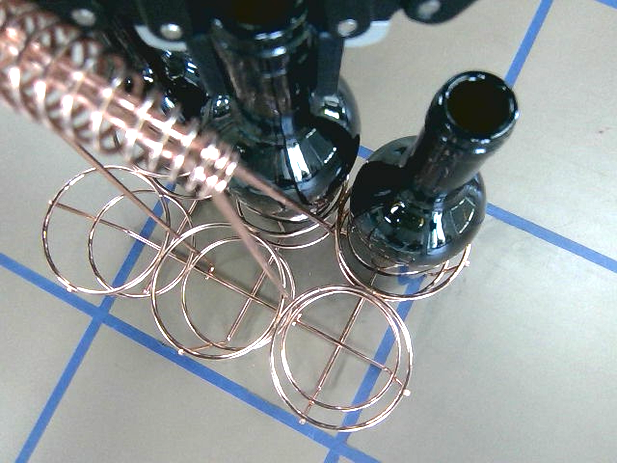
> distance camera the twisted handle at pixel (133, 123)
13.2 cm
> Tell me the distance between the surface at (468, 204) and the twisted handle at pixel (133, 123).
16.5 cm
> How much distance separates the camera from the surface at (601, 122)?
40.2 cm
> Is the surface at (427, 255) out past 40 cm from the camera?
No
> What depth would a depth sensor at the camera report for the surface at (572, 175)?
39.5 cm
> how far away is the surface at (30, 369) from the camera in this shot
39.3 cm
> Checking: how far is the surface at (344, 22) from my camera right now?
11.0 cm
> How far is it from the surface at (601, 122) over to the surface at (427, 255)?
28.8 cm
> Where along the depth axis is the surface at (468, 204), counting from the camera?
22.6 cm
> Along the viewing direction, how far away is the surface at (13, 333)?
40.0 cm
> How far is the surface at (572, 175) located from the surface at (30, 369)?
51.1 cm
